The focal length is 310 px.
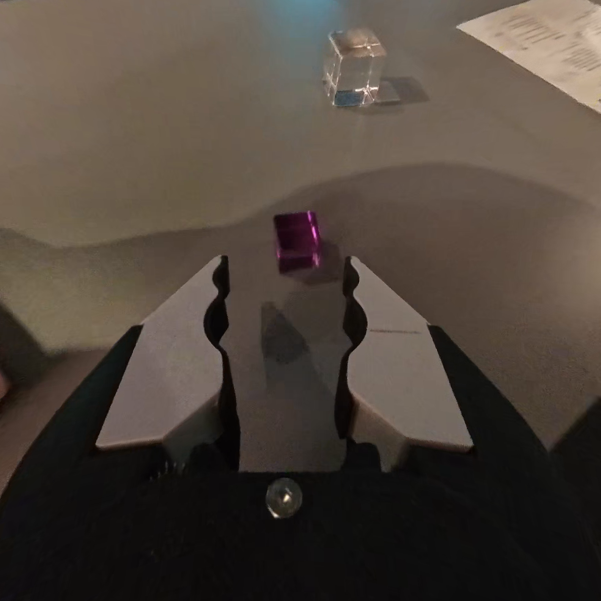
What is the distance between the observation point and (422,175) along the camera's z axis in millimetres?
232

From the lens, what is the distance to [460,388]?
7.6 cm

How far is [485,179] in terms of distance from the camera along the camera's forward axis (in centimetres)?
23.7

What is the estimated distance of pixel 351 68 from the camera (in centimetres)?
23.1

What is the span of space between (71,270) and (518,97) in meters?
0.403

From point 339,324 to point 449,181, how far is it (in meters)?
0.149

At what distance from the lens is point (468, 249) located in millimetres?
207

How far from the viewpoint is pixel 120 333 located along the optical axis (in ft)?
0.527

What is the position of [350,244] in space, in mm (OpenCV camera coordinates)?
(32, -38, 200)

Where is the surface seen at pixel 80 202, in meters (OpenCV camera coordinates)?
(-0.147, -0.066, 0.193)

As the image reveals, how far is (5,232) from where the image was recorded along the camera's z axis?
17.8cm

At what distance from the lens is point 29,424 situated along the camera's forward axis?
14.0 cm

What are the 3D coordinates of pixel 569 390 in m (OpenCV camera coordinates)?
(0.142, 0.047, 0.172)

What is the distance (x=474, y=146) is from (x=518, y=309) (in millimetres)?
146

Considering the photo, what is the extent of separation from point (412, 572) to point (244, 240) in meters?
0.174

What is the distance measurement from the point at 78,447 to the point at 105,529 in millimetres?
21

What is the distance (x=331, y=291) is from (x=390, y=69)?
258mm

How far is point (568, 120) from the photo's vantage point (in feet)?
0.930
